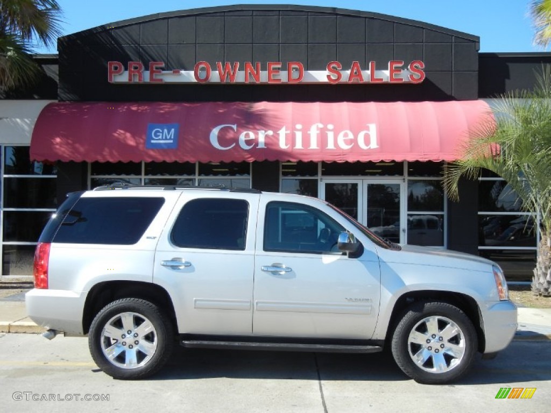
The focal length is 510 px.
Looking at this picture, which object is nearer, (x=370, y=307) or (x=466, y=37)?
(x=370, y=307)

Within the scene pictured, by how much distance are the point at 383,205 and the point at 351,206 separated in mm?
761

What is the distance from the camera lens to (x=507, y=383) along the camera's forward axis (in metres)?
5.50

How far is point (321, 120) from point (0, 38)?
22.8 feet

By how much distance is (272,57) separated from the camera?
465 inches

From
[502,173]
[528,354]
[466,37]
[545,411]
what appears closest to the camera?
[545,411]

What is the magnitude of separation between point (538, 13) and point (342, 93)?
4.39m

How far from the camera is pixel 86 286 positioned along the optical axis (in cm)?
536

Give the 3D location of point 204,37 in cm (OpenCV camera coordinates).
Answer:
(-165, -392, 1188)

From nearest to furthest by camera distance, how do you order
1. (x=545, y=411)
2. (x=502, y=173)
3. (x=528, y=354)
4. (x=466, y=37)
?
(x=545, y=411), (x=528, y=354), (x=502, y=173), (x=466, y=37)

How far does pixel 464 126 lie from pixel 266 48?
473 centimetres

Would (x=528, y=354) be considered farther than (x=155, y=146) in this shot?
No

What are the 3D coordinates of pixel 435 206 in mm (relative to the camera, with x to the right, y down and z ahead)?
(3706, -6, 11820)

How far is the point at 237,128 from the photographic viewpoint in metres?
10.7

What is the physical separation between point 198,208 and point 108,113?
21.6 ft

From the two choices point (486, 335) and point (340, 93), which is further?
point (340, 93)

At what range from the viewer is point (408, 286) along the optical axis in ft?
17.2

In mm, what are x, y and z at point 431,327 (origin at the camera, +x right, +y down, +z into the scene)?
(1627, 1267, 5332)

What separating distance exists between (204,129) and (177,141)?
61 centimetres

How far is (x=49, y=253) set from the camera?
5.42 m

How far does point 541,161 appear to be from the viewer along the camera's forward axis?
9148 millimetres

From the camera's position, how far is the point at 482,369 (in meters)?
6.02

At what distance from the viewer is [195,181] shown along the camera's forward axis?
12.0 m
